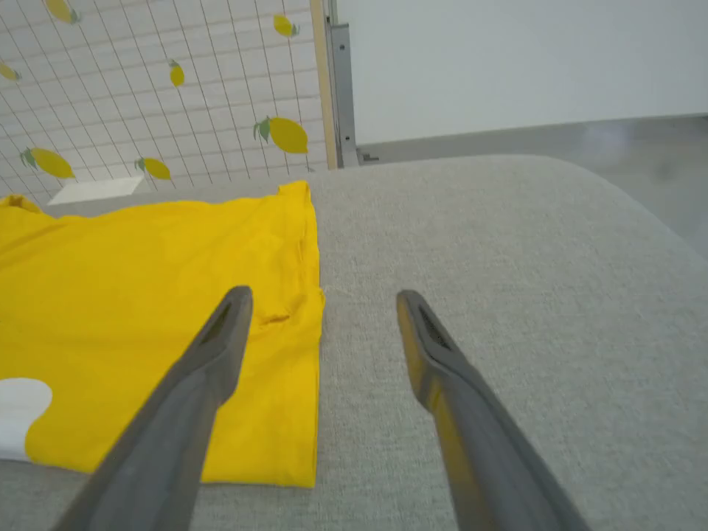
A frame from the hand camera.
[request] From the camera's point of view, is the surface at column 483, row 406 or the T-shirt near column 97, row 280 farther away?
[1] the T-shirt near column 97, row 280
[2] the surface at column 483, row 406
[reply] [1]
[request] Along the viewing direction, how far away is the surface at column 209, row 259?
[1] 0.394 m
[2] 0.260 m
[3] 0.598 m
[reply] [2]
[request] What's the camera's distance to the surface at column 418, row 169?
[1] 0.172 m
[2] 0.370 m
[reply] [2]
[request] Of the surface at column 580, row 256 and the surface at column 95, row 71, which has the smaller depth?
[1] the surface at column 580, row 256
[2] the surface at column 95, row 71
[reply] [1]
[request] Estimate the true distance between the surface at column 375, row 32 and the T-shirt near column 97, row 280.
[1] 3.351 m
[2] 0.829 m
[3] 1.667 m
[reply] [2]
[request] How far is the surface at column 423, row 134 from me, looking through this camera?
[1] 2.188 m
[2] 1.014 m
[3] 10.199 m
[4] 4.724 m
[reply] [2]
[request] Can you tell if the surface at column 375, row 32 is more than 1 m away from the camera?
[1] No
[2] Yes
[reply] [1]
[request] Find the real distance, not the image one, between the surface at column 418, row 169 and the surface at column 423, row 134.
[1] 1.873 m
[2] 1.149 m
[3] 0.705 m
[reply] [3]
